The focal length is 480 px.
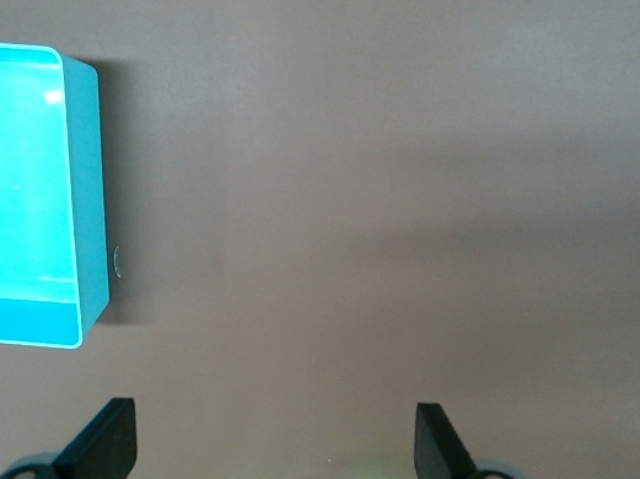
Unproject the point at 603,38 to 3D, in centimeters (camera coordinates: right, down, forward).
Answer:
(32.8, -23.2, 56.1)

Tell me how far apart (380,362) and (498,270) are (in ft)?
0.654

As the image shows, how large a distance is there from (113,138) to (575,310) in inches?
25.05

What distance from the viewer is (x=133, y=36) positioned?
54.9cm

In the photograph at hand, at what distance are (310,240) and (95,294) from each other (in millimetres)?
275

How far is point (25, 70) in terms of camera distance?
55.5cm

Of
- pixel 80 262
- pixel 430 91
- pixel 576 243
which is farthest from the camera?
pixel 576 243

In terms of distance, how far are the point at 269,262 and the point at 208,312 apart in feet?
0.360

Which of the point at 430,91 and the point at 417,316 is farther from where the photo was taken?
the point at 417,316

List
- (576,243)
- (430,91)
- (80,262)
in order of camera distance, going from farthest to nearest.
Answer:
(576,243) → (430,91) → (80,262)

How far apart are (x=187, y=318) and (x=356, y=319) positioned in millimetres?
228

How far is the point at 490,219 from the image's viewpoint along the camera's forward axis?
609 mm

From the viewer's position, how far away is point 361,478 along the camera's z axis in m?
0.698

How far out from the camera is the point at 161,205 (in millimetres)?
597

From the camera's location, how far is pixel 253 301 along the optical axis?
62.9 centimetres

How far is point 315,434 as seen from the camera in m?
0.679

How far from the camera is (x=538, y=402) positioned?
673 millimetres

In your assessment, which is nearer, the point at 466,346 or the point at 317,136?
the point at 317,136

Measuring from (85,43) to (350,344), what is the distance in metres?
0.498

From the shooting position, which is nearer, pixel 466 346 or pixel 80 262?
pixel 80 262

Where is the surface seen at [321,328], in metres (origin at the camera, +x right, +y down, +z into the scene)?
(0.001, 0.120, 0.640)

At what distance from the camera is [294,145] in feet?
1.912

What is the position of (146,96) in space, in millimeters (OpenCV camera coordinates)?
(-208, -171, 565)
